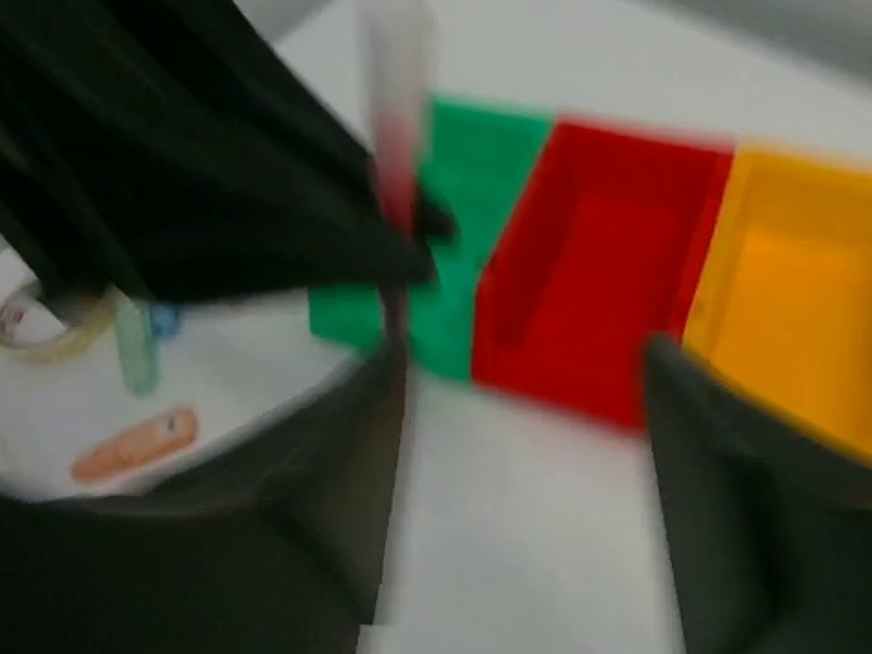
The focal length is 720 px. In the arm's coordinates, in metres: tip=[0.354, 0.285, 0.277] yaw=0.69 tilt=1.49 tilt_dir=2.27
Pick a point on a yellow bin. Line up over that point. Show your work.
Yellow bin: pixel (814, 313)
Where the gripper would land: (631, 606)
Error right in the image ≈ 0.129 m
Error up in the image ≈ 0.161 m
Image right, in the arm's axes = (cos(yaw), sin(yaw)) = (cos(0.69), sin(0.69)) = (0.771, 0.637)
Image up, in the arm's axes = (-sin(yaw), cos(yaw)) = (-0.637, 0.771)
Move = error right × image right + error up × image up = 0.129 × (0.771, 0.637) + 0.161 × (-0.637, 0.771) = (-0.003, 0.206) m
New position = tip + move = (0.354, 0.285) + (-0.003, 0.206) = (0.351, 0.491) m
Length of the move = √((-0.003)² + 0.206²) = 0.206 m
Lined up to begin with (within 0.02 m)? 0.206 ≥ 0.02, so no
